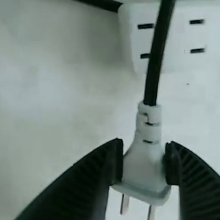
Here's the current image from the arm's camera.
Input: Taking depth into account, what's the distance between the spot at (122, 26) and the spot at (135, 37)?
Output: 11 millimetres
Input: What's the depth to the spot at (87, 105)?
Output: 160 millimetres
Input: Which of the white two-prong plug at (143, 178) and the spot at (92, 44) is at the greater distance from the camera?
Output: the spot at (92, 44)
